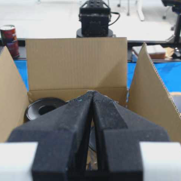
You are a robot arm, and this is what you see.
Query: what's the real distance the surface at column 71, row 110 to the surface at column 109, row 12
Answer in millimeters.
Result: 581mm
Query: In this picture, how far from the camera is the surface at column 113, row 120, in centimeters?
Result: 9.1cm
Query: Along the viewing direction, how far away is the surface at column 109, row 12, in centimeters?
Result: 64.0cm
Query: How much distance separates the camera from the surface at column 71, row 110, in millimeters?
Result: 105mm
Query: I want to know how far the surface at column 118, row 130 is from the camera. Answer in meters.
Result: 0.077m
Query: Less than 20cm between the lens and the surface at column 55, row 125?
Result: yes
